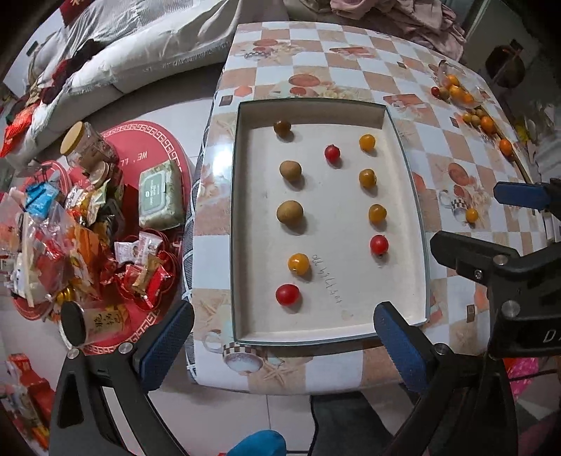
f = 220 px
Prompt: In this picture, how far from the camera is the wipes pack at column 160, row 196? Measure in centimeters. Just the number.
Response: 40.1

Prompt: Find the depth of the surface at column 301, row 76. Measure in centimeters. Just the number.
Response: 29.5

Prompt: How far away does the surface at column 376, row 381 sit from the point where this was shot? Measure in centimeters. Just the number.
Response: 20.3

